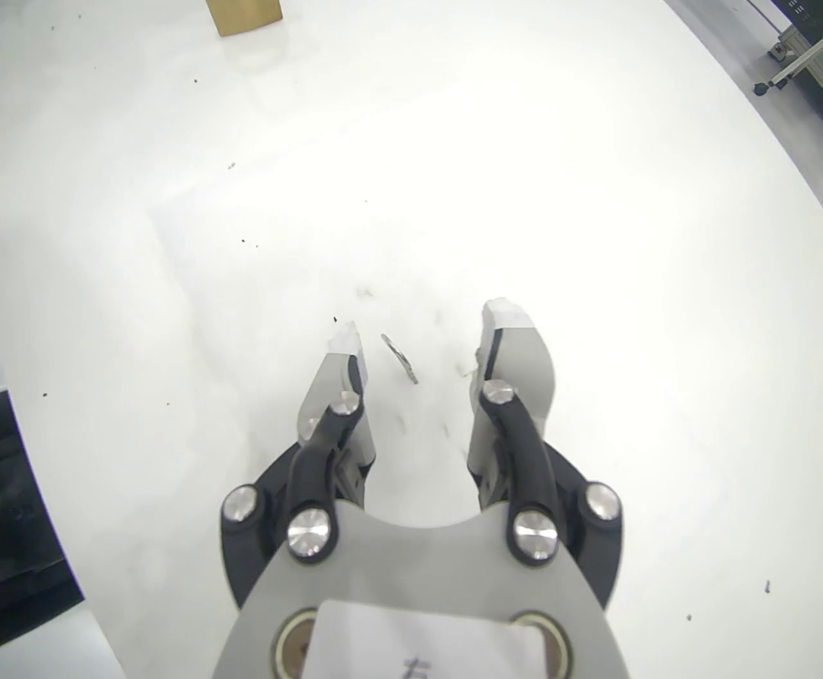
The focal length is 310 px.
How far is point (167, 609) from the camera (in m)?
0.121
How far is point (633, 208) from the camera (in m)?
0.196
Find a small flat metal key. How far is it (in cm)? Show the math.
Pixel: (401, 356)
Edges: (384, 333), (417, 382)
Size in pixels = √((417 - 384)² + (382 - 333)²) = 59 px
Physical size ≈ 3.0 cm
Depth = focal length × physical size / size in pixels = 310 × 3.0 / 59 = 15.8 cm
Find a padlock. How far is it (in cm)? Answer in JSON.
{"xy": [245, 15], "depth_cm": 18.6}
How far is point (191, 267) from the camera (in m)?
0.154
